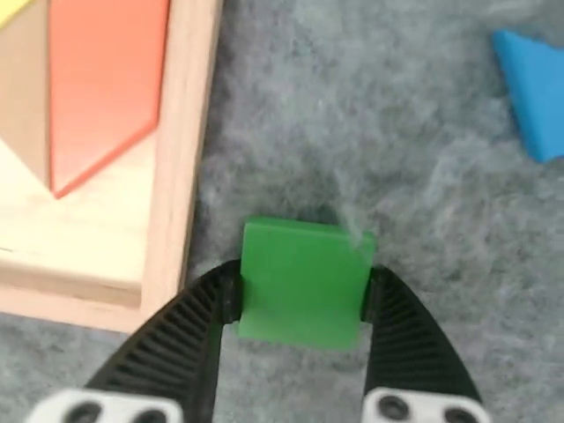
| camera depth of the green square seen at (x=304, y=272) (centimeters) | 11.4 |
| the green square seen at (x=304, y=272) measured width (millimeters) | 35 |
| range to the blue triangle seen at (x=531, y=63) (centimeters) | 9.6 |
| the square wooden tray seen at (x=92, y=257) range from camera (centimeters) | 12.4 |
